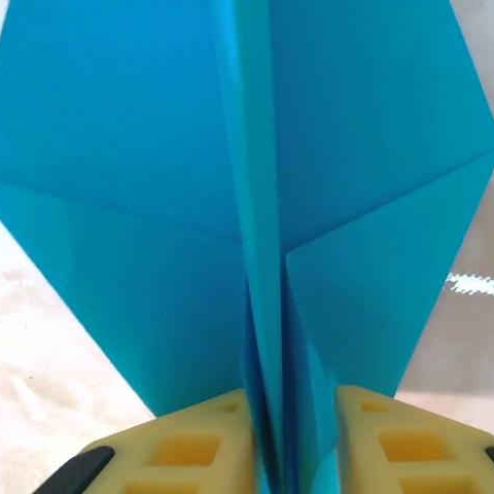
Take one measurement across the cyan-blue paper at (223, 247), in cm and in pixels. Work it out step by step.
Real size: about 9.2 cm
Opposite edges: (24, 247), (458, 247)
Apparent size = 458 - 24 = 434 px
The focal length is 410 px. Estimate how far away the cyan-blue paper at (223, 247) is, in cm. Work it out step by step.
Depth = focal length * real size / apparent size = 410 * 9.2 / 434 = 8.7 cm
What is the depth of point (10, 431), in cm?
10.6
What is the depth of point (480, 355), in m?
0.098
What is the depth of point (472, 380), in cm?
9.9
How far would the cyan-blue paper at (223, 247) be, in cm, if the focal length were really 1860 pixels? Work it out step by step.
Depth = focal length * real size / apparent size = 1860 * 9.2 / 434 = 39.4 cm
